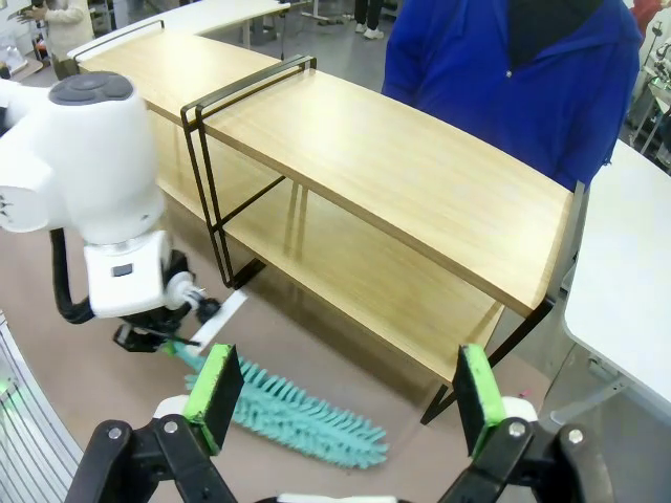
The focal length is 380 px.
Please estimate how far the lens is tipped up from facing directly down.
around 39°
